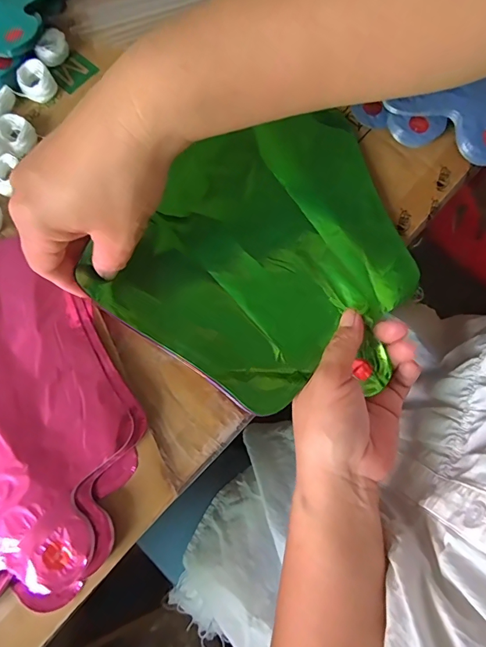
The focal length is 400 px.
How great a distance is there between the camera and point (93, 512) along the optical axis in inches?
9.89

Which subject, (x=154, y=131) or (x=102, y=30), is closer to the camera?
(x=154, y=131)

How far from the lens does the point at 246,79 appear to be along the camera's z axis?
0.171 m

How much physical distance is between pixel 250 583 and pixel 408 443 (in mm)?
204

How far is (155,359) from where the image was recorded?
28.4 cm

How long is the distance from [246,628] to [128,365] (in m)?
0.274

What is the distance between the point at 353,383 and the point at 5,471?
0.222 m

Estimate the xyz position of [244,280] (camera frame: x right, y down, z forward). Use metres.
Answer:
(0.001, -0.032, 0.291)

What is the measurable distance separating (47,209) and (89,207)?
2.1 cm

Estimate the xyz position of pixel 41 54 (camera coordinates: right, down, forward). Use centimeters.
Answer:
(-16.4, -21.9, 32.6)

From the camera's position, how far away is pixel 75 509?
0.243 meters

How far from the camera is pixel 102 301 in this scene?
10.25 inches

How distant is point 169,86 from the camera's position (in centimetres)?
17.1

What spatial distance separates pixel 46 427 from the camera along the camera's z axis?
0.830 ft

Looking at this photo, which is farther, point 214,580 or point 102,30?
point 214,580

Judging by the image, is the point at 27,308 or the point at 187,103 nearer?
the point at 187,103

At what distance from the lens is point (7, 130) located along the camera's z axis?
0.308m

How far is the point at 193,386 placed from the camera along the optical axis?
11.06 inches

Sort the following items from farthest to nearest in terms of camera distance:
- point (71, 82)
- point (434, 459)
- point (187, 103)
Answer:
point (71, 82)
point (434, 459)
point (187, 103)

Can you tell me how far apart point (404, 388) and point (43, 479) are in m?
0.248

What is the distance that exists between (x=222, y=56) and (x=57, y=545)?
0.270 meters

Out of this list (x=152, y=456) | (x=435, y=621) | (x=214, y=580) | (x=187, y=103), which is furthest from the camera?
(x=214, y=580)

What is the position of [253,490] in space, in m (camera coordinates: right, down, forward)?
(0.011, 0.185, 0.440)
